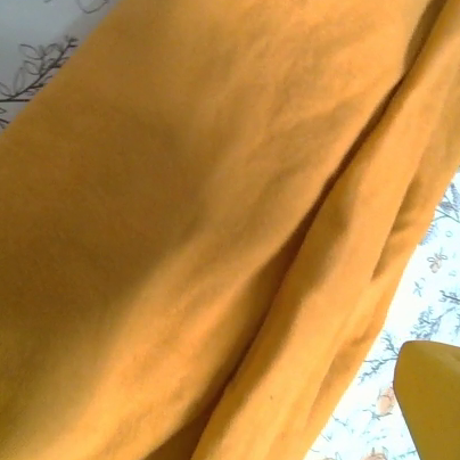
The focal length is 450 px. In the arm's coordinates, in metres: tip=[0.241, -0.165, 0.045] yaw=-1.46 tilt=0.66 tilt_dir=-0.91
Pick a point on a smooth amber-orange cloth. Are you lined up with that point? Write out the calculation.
Smooth amber-orange cloth: at (162, 179)
Where the gripper would land, going straight down: (128, 331)
Gap right in the image ≈ 0.013 m
Gap up in the image ≈ 0.038 m
Image right, in the arm's axes = (cos(yaw), sin(yaw)) = (cos(-1.46), sin(-1.46)) = (0.111, -0.994)
Image up, in the arm's axes = (-sin(yaw), cos(yaw)) = (0.994, 0.111)
Move = gap right · image right + gap up · image up = 0.013 · (0.111, -0.994) + 0.038 · (0.994, 0.111) = (0.039, -0.009) m
Target = tip + move = (0.241, -0.165) + (0.039, -0.009) = (0.280, -0.174) m
Distance to move = √(0.039² + (-0.009)²) = 0.040 m
Lined up (within 0.02 m)? 0.040 ≥ 0.02, so no
